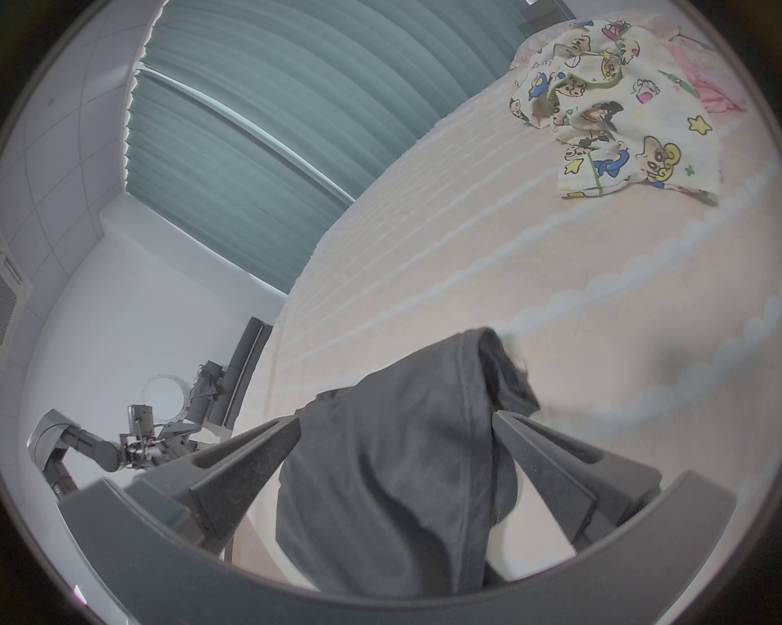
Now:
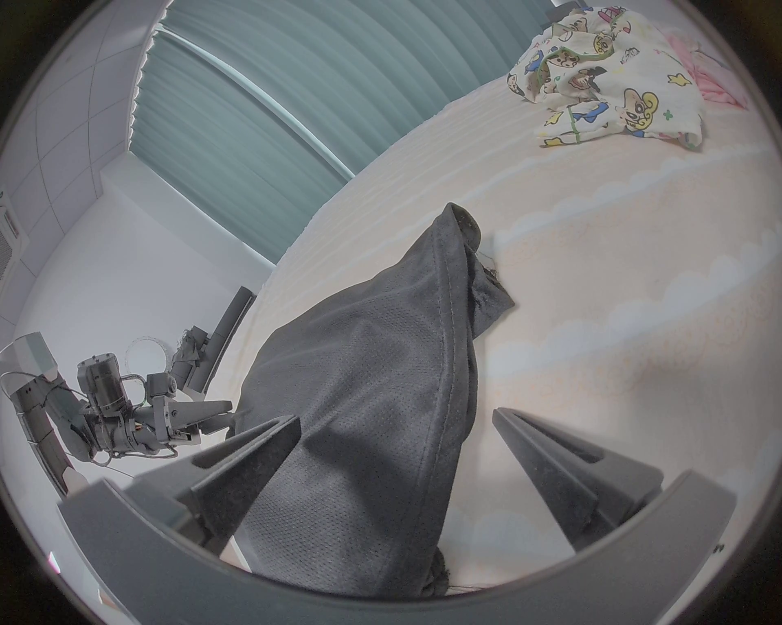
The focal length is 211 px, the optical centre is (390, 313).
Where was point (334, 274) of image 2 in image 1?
[363, 326]
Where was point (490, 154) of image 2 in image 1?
[509, 200]
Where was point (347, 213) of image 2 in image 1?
[358, 250]
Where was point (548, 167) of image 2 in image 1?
[574, 227]
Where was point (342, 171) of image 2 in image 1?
[341, 196]
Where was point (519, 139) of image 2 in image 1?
[537, 182]
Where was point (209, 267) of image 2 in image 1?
[218, 301]
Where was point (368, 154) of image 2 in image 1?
[365, 177]
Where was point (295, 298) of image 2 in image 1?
[321, 345]
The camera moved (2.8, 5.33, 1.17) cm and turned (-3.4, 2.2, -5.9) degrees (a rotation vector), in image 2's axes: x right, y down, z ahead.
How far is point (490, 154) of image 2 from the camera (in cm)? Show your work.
Same point in image 1: (509, 200)
Lens distortion: too large to triangulate
Depth ~ 18.9 cm
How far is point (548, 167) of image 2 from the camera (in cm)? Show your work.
Same point in image 1: (574, 227)
Lens distortion: too large to triangulate
Depth ~ 12.1 cm
